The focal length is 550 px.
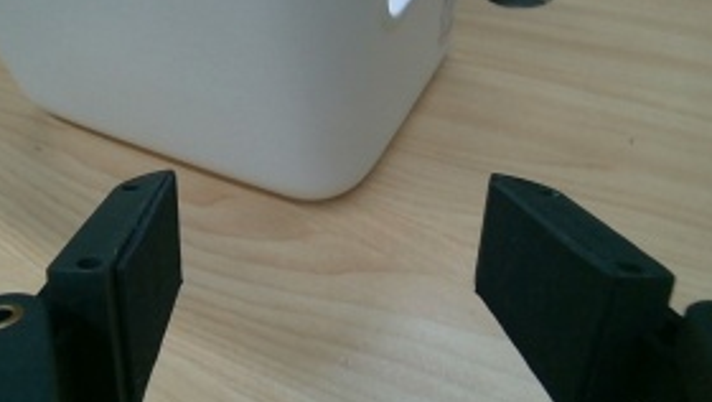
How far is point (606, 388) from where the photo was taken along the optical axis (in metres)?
0.07

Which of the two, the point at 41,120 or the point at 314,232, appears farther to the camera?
the point at 41,120

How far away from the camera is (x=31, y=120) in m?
0.34

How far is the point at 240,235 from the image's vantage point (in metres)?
0.27

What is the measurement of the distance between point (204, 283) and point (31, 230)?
109 mm

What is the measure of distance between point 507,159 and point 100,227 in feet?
0.80

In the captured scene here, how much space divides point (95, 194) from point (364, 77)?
168 millimetres

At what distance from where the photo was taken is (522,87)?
1.080 ft

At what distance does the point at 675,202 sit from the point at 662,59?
4.37 inches

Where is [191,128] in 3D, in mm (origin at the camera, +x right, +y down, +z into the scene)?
(-80, -35, 261)

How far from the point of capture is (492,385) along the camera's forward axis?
21.6 cm

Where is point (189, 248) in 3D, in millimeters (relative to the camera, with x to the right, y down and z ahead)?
(-82, 23, 264)

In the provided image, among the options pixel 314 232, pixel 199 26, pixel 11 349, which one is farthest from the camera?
pixel 314 232

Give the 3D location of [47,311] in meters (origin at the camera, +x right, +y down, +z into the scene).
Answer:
(-0.039, 0.014, 0.065)

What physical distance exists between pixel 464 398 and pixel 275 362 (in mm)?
73

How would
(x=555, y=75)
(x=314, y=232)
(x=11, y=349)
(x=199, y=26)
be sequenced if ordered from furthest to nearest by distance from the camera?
(x=555, y=75), (x=314, y=232), (x=199, y=26), (x=11, y=349)

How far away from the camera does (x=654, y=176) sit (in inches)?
11.04

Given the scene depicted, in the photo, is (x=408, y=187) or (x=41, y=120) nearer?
(x=408, y=187)

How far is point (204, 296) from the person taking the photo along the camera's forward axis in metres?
0.24

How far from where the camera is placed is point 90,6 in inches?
8.73

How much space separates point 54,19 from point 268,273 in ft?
0.51

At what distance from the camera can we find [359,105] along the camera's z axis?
0.23 m

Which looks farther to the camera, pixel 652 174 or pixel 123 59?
pixel 652 174
